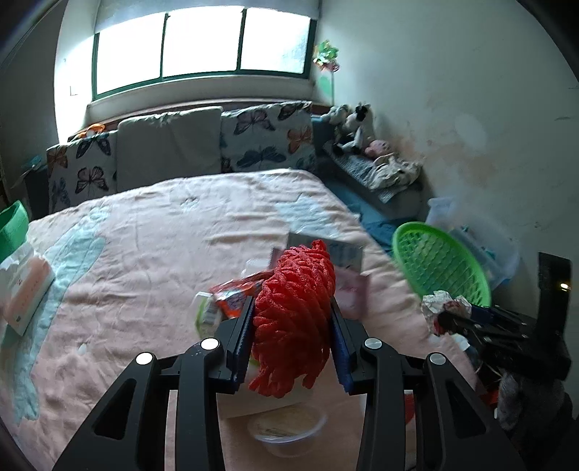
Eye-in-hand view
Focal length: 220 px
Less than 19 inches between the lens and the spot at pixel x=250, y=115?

no

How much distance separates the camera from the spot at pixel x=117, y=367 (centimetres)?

approximately 17.7 centimetres

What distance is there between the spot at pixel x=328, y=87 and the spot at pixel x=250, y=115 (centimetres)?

approximately 79.3 centimetres

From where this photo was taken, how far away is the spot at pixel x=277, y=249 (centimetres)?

approximately 27.2 centimetres

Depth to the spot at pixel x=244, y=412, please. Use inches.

approximately 5.7 inches

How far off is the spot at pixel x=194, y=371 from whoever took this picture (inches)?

approximately 2.3 inches

